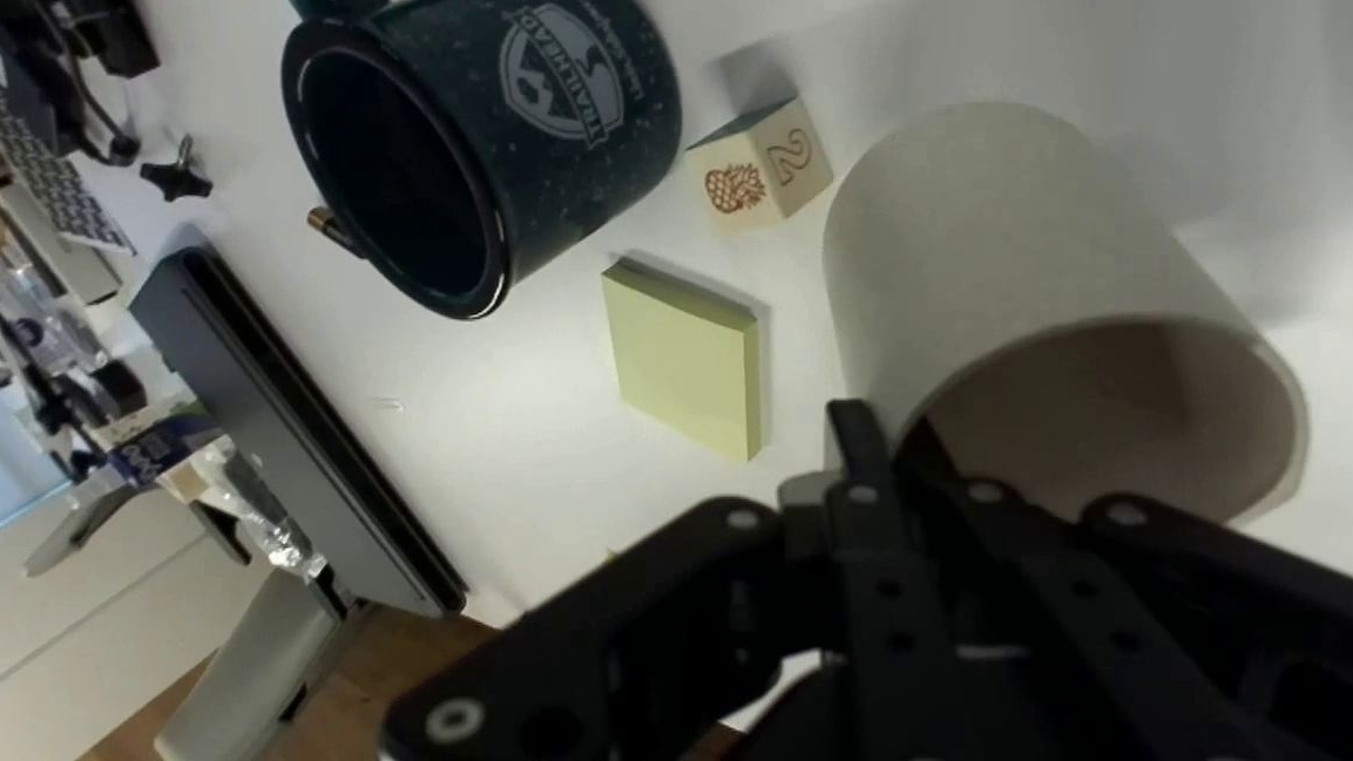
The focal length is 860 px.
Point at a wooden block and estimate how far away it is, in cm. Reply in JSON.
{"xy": [762, 170], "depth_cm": 25.8}
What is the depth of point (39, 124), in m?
0.73
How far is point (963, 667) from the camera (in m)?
0.09
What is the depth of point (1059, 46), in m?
0.21
